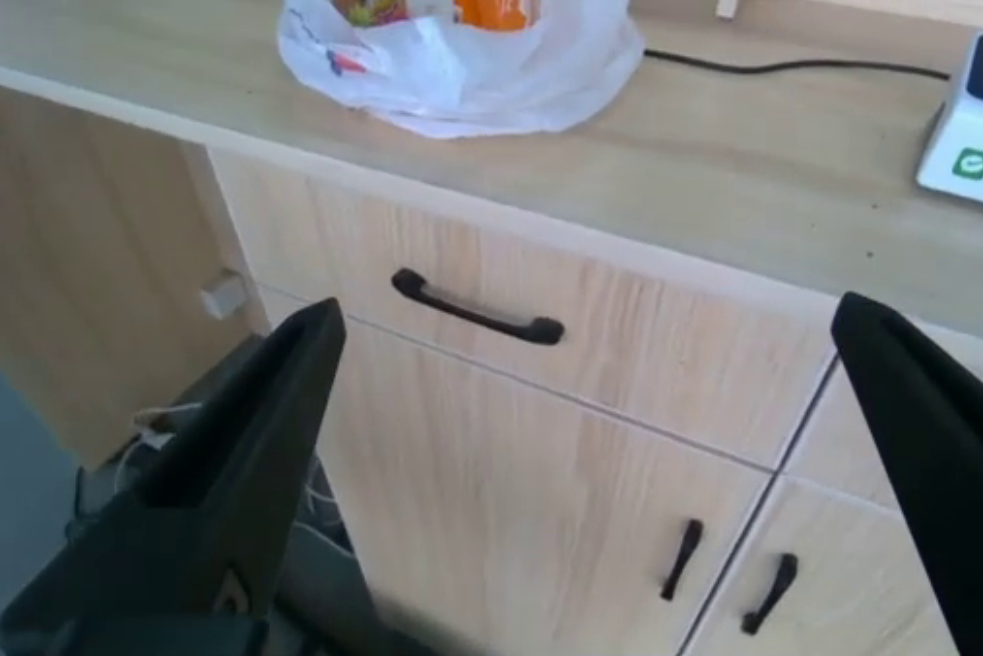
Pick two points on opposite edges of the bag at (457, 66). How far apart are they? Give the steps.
True span ≈ 24.6 cm
Edge pixels: (287, 66), (636, 66)
Span in the image = 636 - 287 = 349 px
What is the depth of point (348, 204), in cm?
43.2
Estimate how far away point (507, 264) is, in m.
0.407
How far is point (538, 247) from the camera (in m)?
0.385
